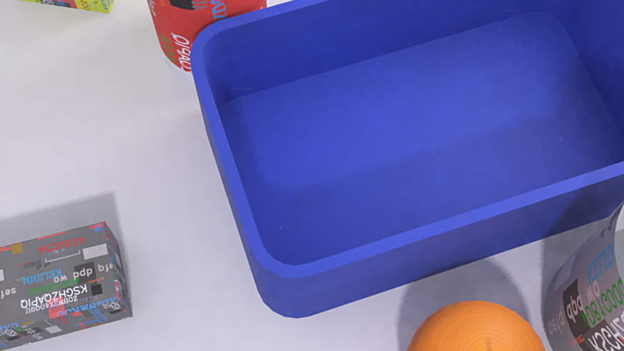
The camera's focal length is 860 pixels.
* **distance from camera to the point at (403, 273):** 449 mm.
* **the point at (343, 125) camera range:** 509 mm.
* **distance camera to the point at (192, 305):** 469 mm.
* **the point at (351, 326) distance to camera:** 465 mm.
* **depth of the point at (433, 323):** 415 mm.
